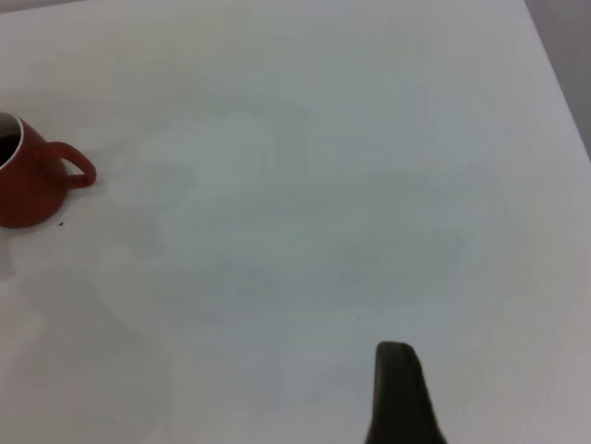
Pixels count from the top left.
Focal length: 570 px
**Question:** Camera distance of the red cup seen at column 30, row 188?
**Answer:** 51.6cm

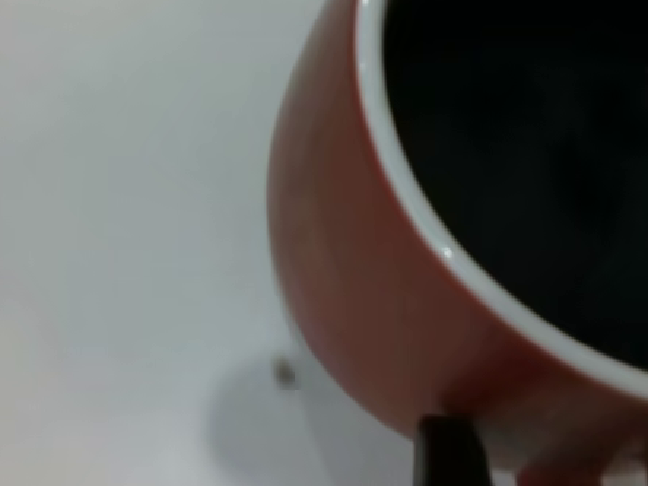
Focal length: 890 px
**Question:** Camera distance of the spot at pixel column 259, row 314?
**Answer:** 18.3cm

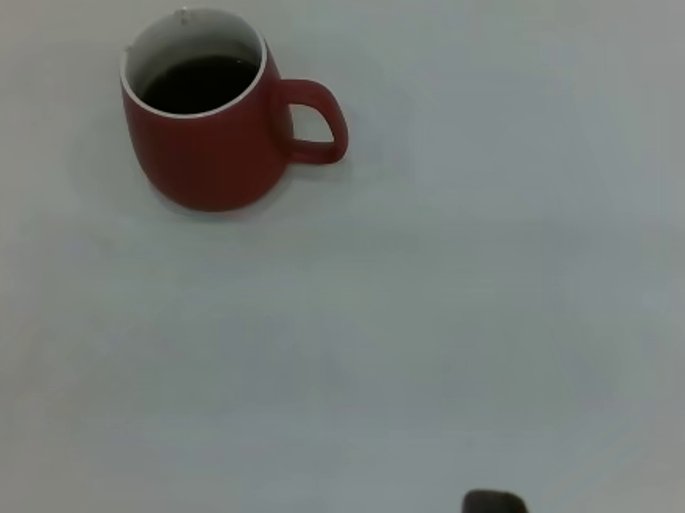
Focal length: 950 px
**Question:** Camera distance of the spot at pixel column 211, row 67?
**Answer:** 56.6cm

